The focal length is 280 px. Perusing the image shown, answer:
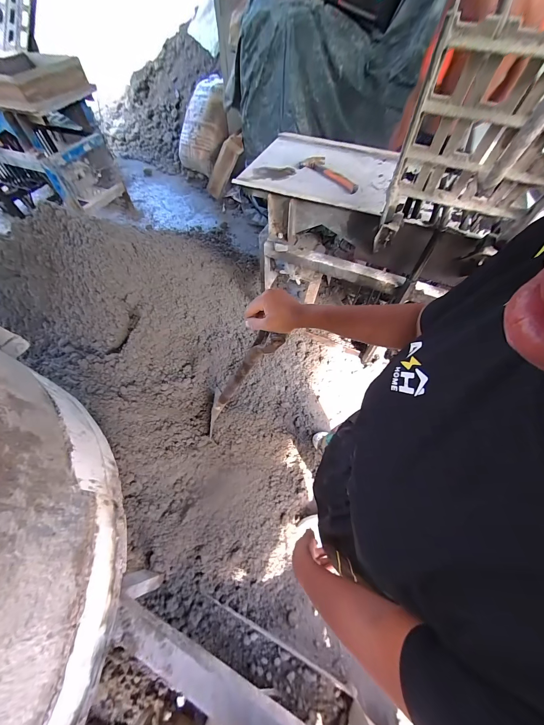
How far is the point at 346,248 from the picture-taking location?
2.14 m

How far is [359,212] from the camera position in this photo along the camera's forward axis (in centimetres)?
105.7

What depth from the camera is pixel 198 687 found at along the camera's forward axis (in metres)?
0.60

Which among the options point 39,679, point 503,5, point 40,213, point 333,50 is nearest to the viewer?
point 39,679

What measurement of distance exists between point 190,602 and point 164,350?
1.02m

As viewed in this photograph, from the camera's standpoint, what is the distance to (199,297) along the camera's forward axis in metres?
1.52

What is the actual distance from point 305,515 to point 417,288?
3.582ft

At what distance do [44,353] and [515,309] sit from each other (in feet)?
5.27

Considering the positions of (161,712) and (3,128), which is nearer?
(161,712)

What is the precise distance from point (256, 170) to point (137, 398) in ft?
3.62

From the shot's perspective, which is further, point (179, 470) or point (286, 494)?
point (286, 494)

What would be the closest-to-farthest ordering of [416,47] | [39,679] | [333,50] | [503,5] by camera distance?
[39,679] < [503,5] < [416,47] < [333,50]

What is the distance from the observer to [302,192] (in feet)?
3.60

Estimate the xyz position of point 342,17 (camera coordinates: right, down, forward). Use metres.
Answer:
(0.396, -1.948, 1.558)

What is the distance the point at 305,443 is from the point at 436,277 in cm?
95.2

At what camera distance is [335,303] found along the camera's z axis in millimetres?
1990

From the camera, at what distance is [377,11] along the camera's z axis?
57.37 inches

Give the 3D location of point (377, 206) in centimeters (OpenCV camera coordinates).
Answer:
(40.2, -59.5, 104.9)

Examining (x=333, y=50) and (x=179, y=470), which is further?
(x=333, y=50)

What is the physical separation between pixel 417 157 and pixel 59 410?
1141mm

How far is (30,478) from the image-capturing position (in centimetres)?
48.5

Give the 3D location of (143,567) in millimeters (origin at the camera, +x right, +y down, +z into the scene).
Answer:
(-460, 736, 988)

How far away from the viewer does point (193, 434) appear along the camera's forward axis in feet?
3.80
